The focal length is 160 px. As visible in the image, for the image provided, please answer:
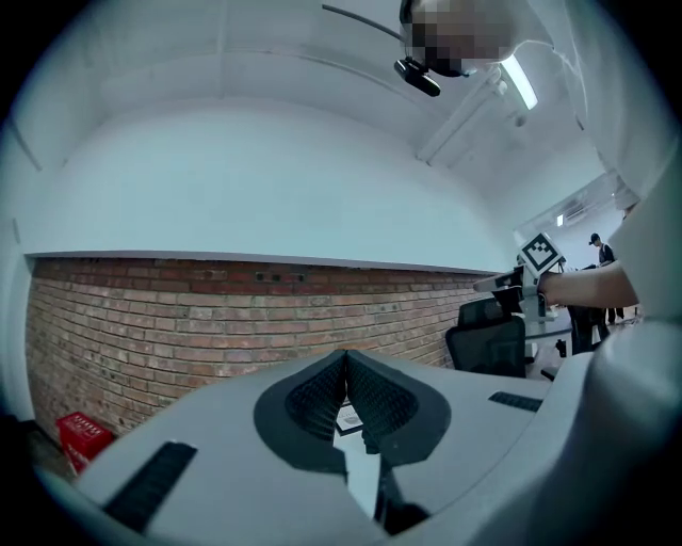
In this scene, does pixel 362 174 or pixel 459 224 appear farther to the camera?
pixel 459 224

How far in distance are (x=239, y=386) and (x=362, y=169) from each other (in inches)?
49.49

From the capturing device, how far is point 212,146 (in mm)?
635

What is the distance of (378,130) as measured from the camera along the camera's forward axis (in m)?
1.41

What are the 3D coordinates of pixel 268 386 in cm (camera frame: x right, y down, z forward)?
(-3.5, 5.4, 6.3)

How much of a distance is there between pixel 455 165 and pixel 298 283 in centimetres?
283.8

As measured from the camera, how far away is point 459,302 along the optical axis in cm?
115.9

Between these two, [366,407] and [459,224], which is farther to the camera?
[459,224]

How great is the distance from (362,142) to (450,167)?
5.756 ft

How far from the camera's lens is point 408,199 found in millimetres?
1107

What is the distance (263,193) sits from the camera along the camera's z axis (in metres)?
0.67

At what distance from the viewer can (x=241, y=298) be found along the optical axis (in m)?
0.64

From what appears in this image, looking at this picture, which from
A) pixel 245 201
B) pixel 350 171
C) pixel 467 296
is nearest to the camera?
pixel 245 201

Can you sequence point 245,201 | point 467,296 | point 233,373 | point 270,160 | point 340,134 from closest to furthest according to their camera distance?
point 233,373
point 245,201
point 270,160
point 340,134
point 467,296

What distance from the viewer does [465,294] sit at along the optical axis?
4.020 ft

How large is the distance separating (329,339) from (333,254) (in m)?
0.40

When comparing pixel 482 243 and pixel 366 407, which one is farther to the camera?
pixel 482 243

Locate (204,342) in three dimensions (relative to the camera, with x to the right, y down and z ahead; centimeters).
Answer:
(-57.4, 29.5, 51.8)

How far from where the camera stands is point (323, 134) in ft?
3.31

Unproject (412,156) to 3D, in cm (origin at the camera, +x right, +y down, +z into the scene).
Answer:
(79.2, -129.6, 148.2)

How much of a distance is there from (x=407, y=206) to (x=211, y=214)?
1.17 m

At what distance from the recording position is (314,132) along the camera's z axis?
983 mm

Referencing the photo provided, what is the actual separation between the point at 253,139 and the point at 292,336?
3.813ft
